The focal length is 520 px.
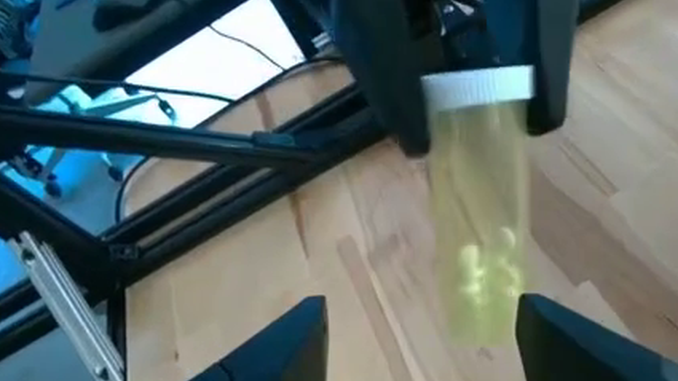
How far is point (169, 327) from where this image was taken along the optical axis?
1.499ft

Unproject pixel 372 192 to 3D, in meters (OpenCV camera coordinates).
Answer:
(0.030, 0.002, 0.450)

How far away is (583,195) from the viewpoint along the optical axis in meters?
0.357

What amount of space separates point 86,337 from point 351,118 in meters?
0.301

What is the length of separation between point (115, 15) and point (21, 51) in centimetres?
165.2

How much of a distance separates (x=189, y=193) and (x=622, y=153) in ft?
1.289

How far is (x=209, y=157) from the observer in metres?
0.444

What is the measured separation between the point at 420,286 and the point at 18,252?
336mm

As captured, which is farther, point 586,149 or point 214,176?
point 214,176

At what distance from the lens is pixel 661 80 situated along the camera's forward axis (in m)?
0.387

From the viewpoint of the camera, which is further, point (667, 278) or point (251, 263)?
point (251, 263)

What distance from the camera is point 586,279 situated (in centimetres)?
31.9

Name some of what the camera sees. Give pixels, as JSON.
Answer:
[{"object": "yellow-green medicine bottle", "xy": [484, 227]}]

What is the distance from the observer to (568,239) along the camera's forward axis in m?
0.341

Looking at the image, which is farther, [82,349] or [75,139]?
[82,349]

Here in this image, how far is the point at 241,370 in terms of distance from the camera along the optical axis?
0.232 ft

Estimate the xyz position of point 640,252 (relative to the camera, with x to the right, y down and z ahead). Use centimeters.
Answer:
(19.4, 4.0, 31.4)

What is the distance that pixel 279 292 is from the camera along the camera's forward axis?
426mm
